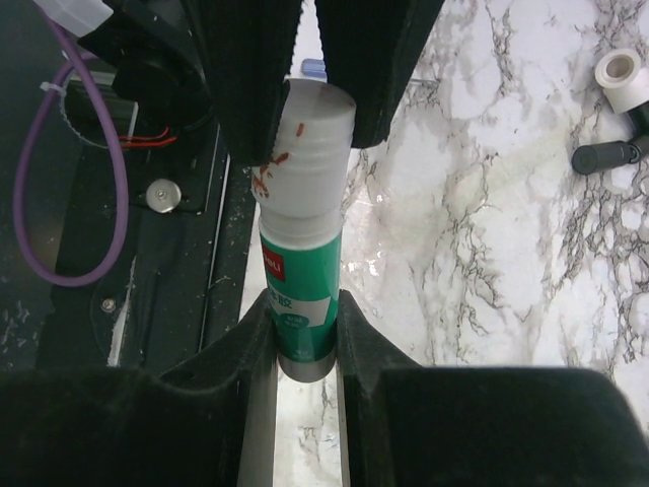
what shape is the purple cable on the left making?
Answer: It hangs in a long, rounded U-shaped loop.
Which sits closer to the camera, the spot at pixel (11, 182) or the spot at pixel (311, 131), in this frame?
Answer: spot at pixel (311, 131)
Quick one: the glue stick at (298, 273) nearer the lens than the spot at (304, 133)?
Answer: No.
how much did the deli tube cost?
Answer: Can't tell from the photo.
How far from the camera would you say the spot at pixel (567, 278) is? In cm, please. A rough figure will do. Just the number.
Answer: 37
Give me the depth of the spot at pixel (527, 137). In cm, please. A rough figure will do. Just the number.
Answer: 39
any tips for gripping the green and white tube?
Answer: Hold it around the body with gentle, even pressure so it doesn't get crushed or slip.
